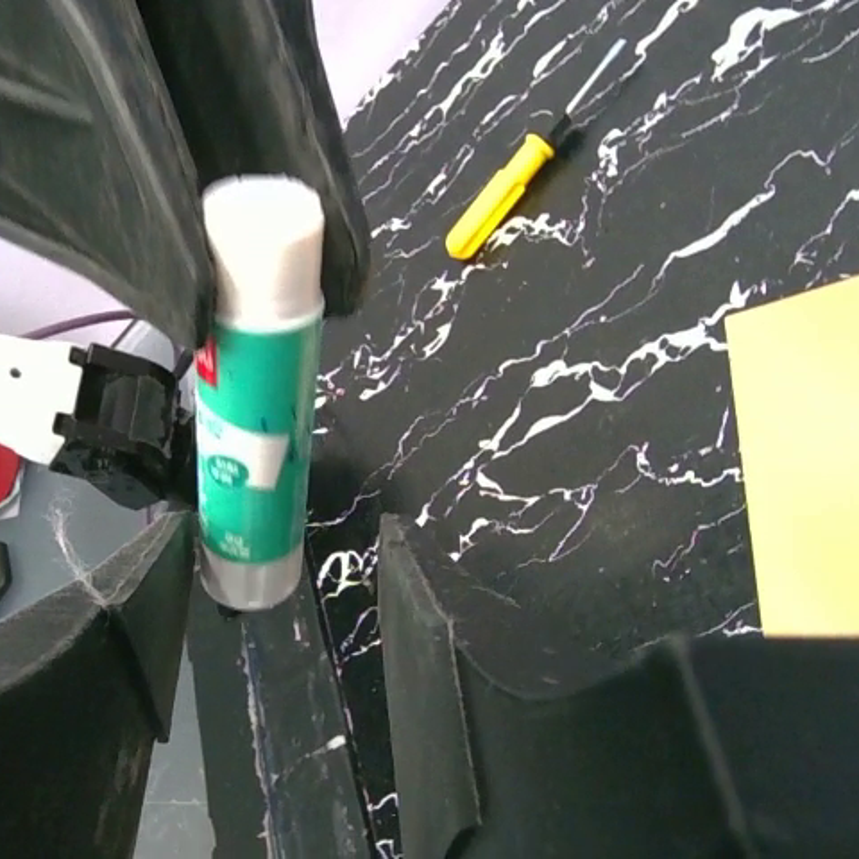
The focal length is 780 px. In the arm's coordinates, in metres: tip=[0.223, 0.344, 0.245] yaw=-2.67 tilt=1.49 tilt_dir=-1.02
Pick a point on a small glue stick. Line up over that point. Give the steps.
Small glue stick: pixel (265, 215)
Spot straight below the gripper: (737, 720)
Offset right in the image ~ 0.047 m (measured in the arm's xy plane; from this camera angle, the point appears left of the landing spot)
Offset up in the image ~ 0.012 m
Image right, in the arm's axes = (cos(yaw), sin(yaw)) = (cos(-2.67), sin(-2.67)) = (-0.891, -0.454)
Image up, in the arm's axes = (-sin(yaw), cos(yaw)) = (0.454, -0.891)
Move = offset right * image right + offset up * image up = 0.047 * (-0.891, -0.454) + 0.012 * (0.454, -0.891) = (-0.036, -0.032) m
Goal = tip + move = (0.223, 0.344) + (-0.036, -0.032) = (0.187, 0.312) m
Length of the move = sqrt((-0.036)**2 + (-0.032)**2) = 0.048 m
Lined up before moving (within 0.02 m)? 0.048 >= 0.02, so no
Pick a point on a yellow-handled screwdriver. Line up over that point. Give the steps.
Yellow-handled screwdriver: pixel (501, 192)
Spot straight below the gripper: (737, 720)
Offset right in the image ~ -0.034 m
Offset up in the image ~ 0.305 m
Image right, in the arm's axes = (cos(yaw), sin(yaw)) = (cos(-2.67), sin(-2.67)) = (-0.891, -0.454)
Image up, in the arm's axes = (-sin(yaw), cos(yaw)) = (0.454, -0.891)
Move = offset right * image right + offset up * image up = -0.034 * (-0.891, -0.454) + 0.305 * (0.454, -0.891) = (0.169, -0.256) m
Goal = tip + move = (0.223, 0.344) + (0.169, -0.256) = (0.392, 0.088) m
Length of the move = sqrt(0.169**2 + (-0.256)**2) = 0.307 m
Lined up before moving (within 0.02 m)? 0.307 >= 0.02, so no
